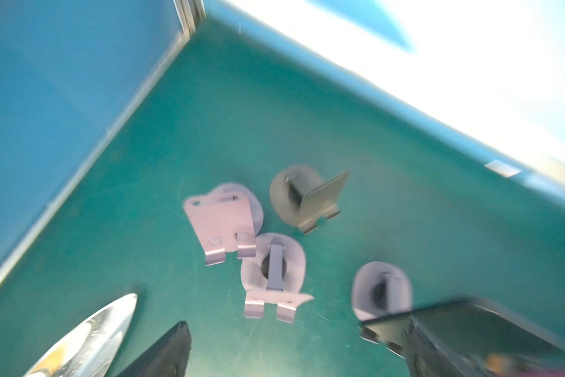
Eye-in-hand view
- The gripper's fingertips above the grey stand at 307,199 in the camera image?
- No.
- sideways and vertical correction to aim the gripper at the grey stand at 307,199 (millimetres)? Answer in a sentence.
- You point straight at the grey stand at 307,199 after moving 16 millimeters right and 1 millimeter up.
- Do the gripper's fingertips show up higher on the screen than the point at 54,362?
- Yes.
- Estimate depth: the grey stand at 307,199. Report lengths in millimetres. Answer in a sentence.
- The distance between the lens and the grey stand at 307,199 is 211 millimeters.
